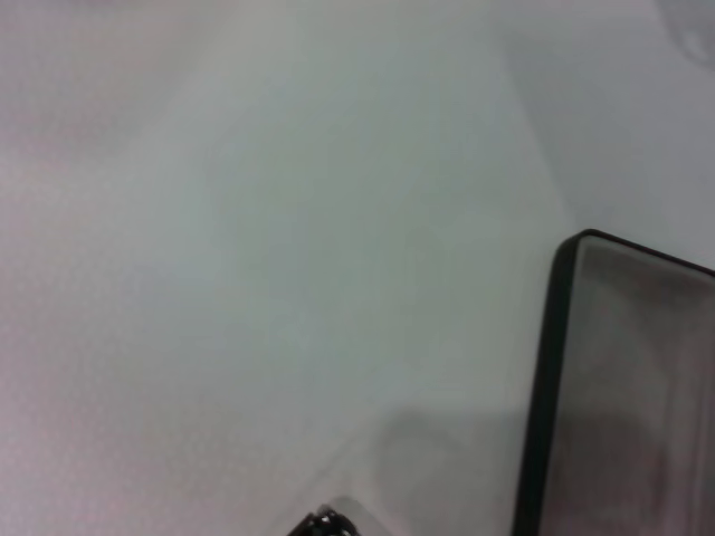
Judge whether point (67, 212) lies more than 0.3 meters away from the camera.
Nope.

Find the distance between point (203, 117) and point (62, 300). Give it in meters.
Roughly 0.078 meters.

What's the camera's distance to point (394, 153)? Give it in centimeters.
Roughly 25.8 centimeters.

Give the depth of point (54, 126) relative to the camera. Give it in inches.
Roughly 8.6 inches.

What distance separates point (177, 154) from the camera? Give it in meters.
Roughly 0.230 meters.

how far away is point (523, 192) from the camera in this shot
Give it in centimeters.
Roughly 27.1 centimeters.

